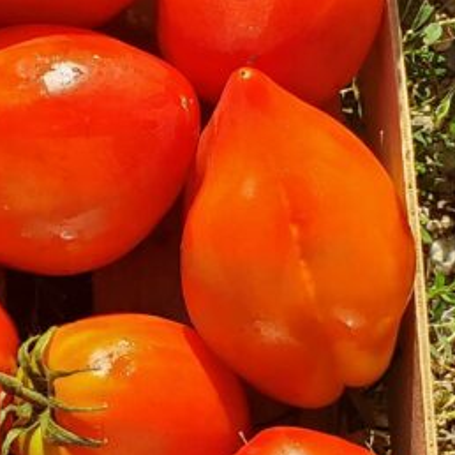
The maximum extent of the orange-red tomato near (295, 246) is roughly 0.114 meters.
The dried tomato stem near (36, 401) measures 0.035 meters across.
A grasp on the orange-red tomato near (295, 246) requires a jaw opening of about 0.077 meters.
